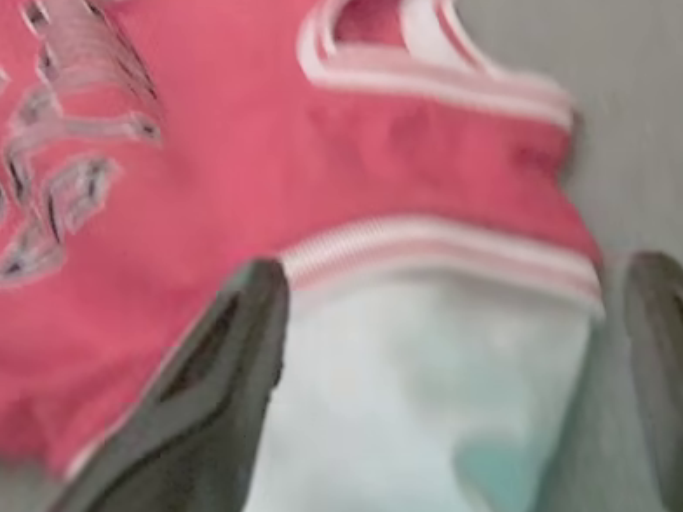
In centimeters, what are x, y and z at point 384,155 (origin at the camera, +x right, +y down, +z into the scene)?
(1.3, -3.0, 25.7)

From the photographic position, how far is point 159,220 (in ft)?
0.897

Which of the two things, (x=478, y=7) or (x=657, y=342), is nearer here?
(x=657, y=342)

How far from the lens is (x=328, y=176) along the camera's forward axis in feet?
0.821

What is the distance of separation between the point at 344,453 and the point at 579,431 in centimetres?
6.0

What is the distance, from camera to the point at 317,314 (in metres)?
0.208

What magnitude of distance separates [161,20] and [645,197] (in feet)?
0.796

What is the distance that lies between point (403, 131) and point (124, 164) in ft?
0.305

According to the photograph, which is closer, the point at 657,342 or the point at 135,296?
the point at 657,342

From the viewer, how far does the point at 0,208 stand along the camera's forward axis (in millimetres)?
320

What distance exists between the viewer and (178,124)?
0.319m

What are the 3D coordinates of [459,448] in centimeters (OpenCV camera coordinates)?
(2.5, 3.9, 18.3)

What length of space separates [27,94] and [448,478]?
23.8cm

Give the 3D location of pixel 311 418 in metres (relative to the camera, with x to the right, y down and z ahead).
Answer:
(-0.006, 0.035, 0.199)

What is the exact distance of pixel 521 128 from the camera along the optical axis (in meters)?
0.259

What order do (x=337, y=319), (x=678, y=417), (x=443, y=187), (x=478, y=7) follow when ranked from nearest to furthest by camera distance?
(x=678, y=417), (x=337, y=319), (x=443, y=187), (x=478, y=7)

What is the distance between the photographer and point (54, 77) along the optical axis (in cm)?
33.5

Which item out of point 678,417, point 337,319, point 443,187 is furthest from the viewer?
point 443,187

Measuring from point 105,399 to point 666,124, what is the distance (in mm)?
181

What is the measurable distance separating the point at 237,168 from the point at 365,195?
0.063 m

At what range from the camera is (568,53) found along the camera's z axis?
298 millimetres

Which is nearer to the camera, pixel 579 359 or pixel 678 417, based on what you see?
pixel 678 417

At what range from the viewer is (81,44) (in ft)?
1.138
